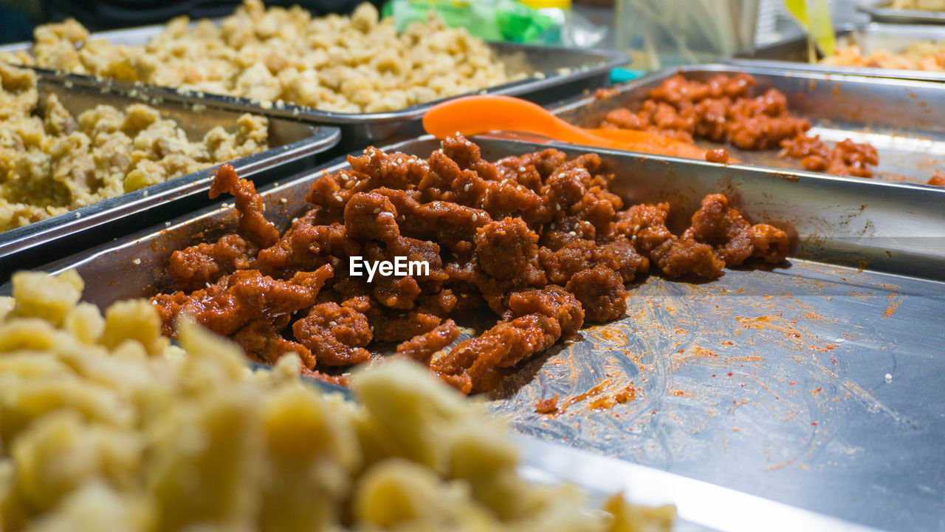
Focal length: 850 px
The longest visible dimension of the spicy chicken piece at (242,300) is 3.1 in.
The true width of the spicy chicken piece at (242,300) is 1.0 in.
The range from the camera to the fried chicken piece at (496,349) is 14.7 in.
